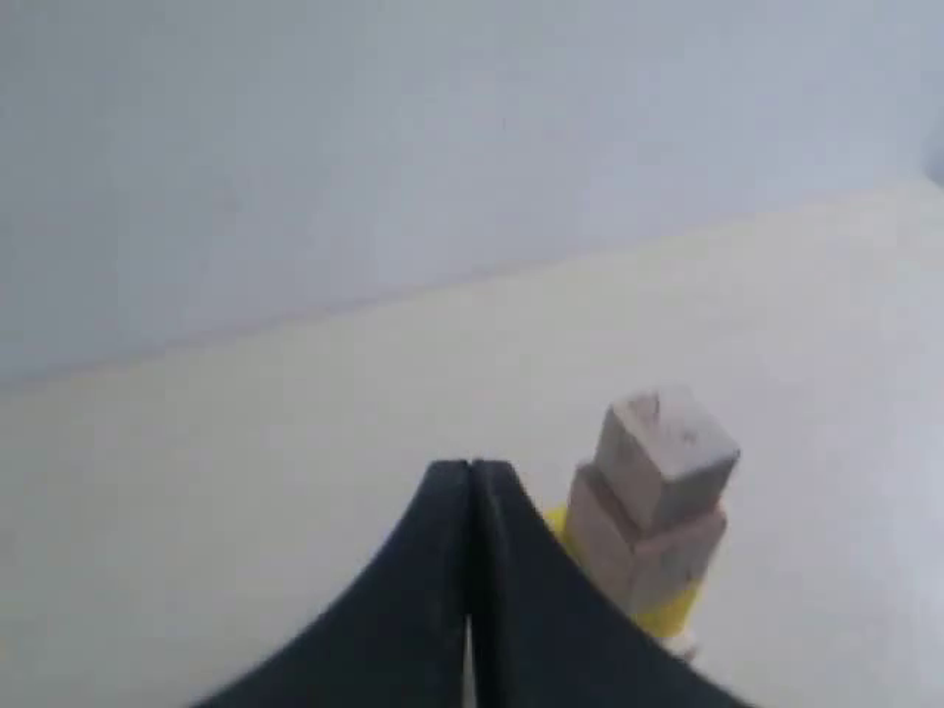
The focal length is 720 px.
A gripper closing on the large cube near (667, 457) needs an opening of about 5.3 centimeters.
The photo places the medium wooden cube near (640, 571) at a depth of 31.7 centimeters.
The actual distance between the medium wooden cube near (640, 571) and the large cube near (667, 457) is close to 5.6 centimeters.
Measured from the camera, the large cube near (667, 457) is 29.9 centimeters away.
